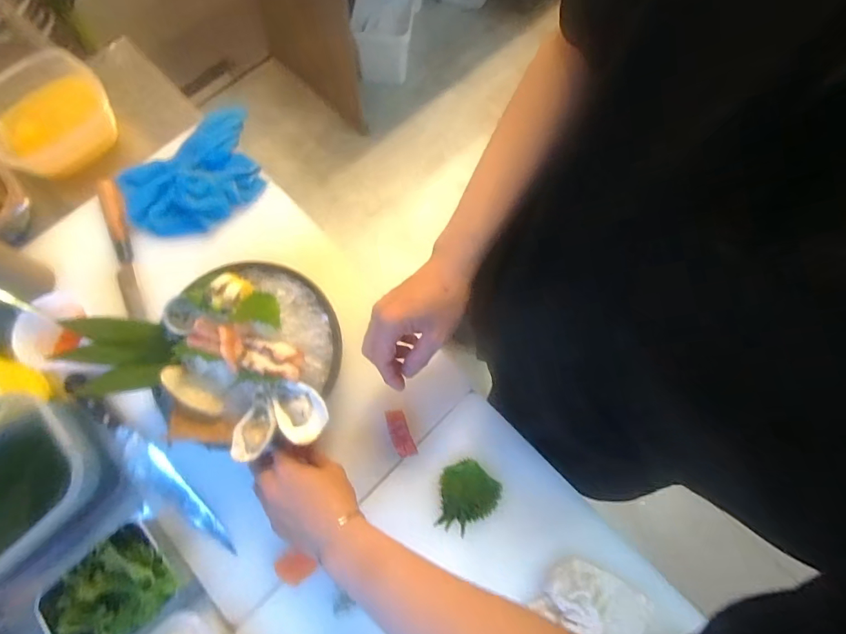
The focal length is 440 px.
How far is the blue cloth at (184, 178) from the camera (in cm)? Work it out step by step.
Edge pixels: (123, 199), (246, 116)
Real size ≈ 22.5 cm
Apparent size = sqrt((246 - 123)^2 + (199 - 116)^2) = 148 px
Depth = focal length * real size / apparent size = 440 * 22.5 / 148 = 66.9 cm
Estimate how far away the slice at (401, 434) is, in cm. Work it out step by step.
Edge pixels: (391, 409), (408, 457)
Real size ≈ 6.2 cm
Apparent size = sqrt((408 - 391)^2 + (457 - 409)^2) = 51 px
Depth = focal length * real size / apparent size = 440 * 6.2 / 51 = 53.5 cm
